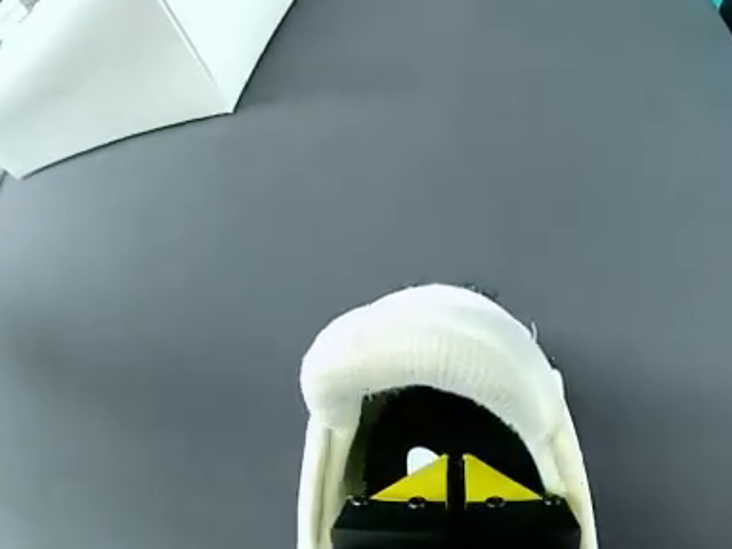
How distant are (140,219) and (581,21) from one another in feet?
1.14

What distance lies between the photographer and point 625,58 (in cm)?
21.0

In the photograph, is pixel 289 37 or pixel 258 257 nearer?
pixel 258 257

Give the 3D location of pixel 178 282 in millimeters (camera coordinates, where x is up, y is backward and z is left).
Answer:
(-2, -222, 113)

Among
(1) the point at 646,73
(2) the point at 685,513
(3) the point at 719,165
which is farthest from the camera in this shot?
(1) the point at 646,73

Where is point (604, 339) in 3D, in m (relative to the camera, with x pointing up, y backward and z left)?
(-0.028, -0.155, -0.106)

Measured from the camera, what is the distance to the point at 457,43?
240 mm

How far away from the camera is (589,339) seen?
0.16 meters

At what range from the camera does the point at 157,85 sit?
230 millimetres

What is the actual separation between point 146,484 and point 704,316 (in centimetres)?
31.8

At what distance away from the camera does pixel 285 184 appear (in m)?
0.23

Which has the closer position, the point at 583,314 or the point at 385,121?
the point at 583,314

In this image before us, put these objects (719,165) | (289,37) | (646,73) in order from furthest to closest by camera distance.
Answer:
(289,37) → (646,73) → (719,165)

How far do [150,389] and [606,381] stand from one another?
24.1 centimetres

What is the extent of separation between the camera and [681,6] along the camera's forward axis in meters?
0.22

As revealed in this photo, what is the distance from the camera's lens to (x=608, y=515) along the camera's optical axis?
12.8cm

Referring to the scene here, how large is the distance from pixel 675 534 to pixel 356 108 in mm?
292

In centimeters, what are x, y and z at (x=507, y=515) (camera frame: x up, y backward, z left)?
(-5.2, -7.2, -2.9)

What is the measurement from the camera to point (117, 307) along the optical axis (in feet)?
0.76

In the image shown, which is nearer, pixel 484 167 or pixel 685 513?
pixel 685 513

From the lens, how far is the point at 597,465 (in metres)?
0.14

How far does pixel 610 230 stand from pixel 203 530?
0.26 m

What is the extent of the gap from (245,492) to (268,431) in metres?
0.04
